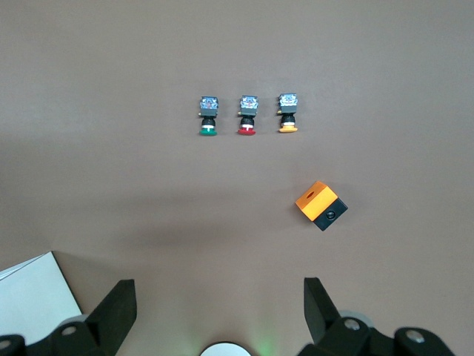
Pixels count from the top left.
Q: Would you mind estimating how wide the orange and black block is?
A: 3.3 inches
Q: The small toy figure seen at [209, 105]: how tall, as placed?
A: 1.2 inches
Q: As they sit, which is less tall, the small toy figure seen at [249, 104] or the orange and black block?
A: the small toy figure
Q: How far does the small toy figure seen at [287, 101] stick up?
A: 1.1 inches
